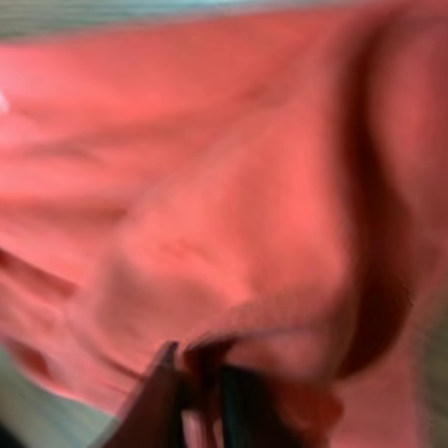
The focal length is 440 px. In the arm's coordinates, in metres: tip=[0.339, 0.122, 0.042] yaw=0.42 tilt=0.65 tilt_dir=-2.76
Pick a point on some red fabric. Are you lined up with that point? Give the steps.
Red fabric: at (185, 180)
Spot straight below the gripper: (308, 271)
Offset right in the image ≈ -0.049 m
Offset up in the image ≈ 0.016 m
Image right, in the arm's axes = (cos(yaw), sin(yaw)) = (cos(0.42), sin(0.42)) = (0.913, 0.408)
Image up, in the arm's axes = (-sin(yaw), cos(yaw)) = (-0.408, 0.913)
Move = offset right · image right + offset up · image up = -0.049 · (0.913, 0.408) + 0.016 · (-0.408, 0.913) = (-0.051, -0.005) m
New position = tip + move = (0.339, 0.122) + (-0.051, -0.005) = (0.288, 0.117) m
Distance to move = √((-0.051)² + (-0.005)²) = 0.051 m
Lined up (within 0.02 m)? 0.051 ≥ 0.02, so no
